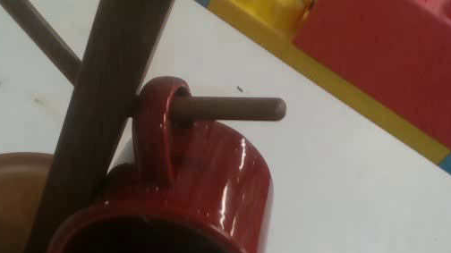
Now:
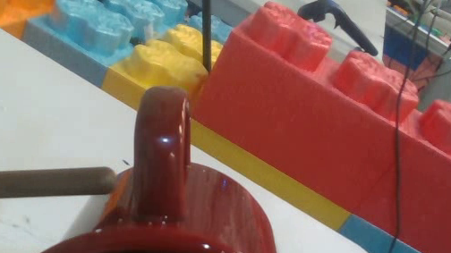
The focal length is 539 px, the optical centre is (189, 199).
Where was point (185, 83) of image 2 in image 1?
[290, 9]
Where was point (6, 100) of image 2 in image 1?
hidden
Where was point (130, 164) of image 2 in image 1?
[244, 92]
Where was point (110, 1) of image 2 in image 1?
out of view
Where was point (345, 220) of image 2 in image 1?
[446, 156]
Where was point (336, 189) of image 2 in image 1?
[437, 124]
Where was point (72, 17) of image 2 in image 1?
out of view
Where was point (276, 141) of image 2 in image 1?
[380, 72]
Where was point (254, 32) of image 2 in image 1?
out of view
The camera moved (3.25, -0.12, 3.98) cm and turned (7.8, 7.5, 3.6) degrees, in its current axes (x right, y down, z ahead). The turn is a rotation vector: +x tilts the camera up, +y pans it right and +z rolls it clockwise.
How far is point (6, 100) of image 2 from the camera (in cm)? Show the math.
Match in image 1: hidden, so can't triangulate
Estimated depth ~ 49.5 cm
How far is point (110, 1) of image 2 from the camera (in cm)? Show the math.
Match in image 1: out of view, so can't triangulate
Estimated depth ~ 95.1 cm
